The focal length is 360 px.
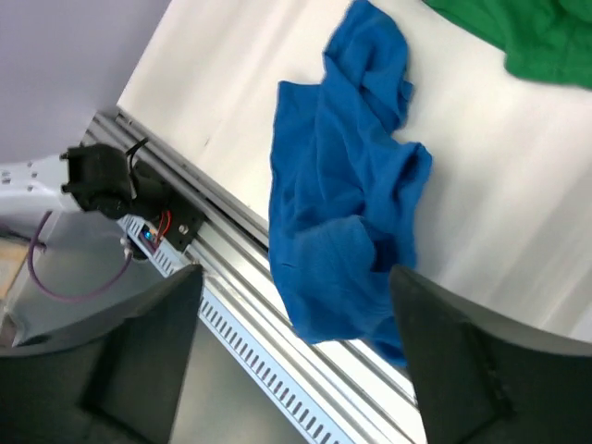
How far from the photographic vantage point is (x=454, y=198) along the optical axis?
371 millimetres

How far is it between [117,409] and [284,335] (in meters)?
0.371

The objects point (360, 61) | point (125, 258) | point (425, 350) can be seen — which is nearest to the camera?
point (425, 350)

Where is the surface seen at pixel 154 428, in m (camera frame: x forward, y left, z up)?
(0.101, 0.041, -0.057)

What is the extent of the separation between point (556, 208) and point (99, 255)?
2.249ft

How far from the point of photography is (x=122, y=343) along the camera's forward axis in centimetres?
8.3

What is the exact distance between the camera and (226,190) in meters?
0.529

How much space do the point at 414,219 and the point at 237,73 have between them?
0.362m

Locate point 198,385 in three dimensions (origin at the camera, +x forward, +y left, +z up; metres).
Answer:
(0.489, 0.138, -0.216)

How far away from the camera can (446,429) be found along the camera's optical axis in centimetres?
9.6

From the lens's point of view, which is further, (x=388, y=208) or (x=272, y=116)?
(x=272, y=116)

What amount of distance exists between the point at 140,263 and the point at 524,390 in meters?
0.614

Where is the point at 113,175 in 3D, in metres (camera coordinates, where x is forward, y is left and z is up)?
(0.467, 0.242, 0.066)

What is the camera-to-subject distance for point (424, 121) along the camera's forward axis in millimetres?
401

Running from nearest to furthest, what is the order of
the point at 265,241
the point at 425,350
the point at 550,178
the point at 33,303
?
the point at 425,350, the point at 550,178, the point at 265,241, the point at 33,303

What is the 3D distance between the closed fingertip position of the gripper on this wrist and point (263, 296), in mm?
326

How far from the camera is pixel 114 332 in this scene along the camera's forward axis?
8.1cm

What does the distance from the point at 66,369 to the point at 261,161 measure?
0.457 metres

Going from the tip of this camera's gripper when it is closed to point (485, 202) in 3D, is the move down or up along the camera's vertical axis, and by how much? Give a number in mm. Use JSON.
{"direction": "up", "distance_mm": 43}

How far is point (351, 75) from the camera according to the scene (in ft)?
1.395

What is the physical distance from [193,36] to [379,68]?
1.244 ft

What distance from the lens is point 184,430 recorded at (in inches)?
19.12

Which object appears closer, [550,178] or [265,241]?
[550,178]

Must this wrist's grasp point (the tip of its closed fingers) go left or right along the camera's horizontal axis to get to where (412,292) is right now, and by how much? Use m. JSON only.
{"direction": "right", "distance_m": 0.040}

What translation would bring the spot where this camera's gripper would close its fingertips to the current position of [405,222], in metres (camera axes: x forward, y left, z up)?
(0.195, -0.102, 0.023)

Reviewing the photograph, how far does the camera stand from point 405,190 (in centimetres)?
34.8
